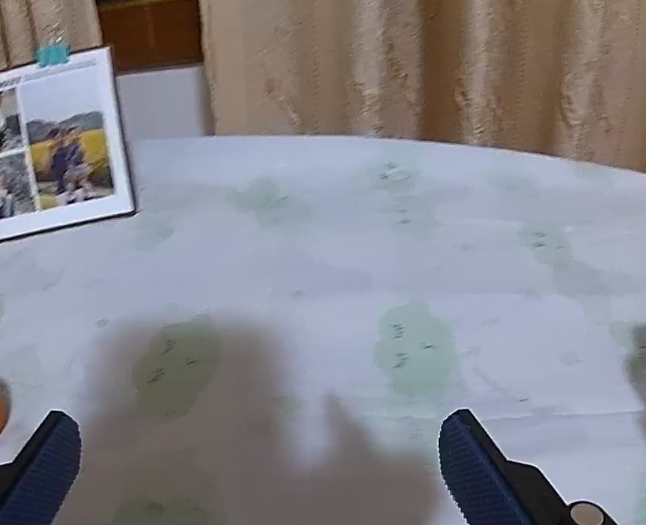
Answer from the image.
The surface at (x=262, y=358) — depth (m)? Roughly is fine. It's about 0.24 m away.
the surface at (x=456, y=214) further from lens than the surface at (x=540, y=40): No
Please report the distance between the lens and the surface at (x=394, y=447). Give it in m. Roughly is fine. That's 0.20 m.
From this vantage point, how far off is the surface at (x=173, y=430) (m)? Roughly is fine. The depth is 0.20 m.
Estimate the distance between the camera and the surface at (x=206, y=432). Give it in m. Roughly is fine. 0.20 m or so.
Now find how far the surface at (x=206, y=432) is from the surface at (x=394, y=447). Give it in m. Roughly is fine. About 0.08 m.
